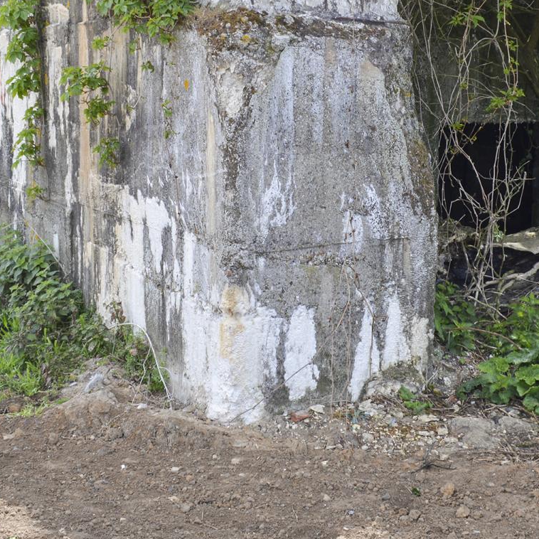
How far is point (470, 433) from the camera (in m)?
4.35
